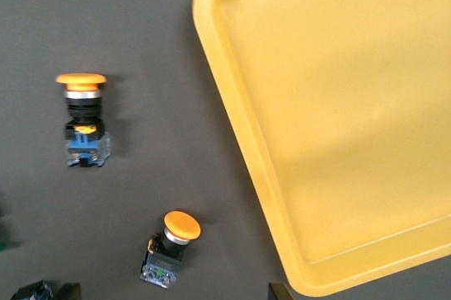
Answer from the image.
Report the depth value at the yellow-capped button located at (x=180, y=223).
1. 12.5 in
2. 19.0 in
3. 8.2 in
1
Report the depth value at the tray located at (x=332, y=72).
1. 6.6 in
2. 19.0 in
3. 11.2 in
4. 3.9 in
3
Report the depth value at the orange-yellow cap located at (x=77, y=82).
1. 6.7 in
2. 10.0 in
2
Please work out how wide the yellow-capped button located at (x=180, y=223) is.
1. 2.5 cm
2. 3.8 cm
2
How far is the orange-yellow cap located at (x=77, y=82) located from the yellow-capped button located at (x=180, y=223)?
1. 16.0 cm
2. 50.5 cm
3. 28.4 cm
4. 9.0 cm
1
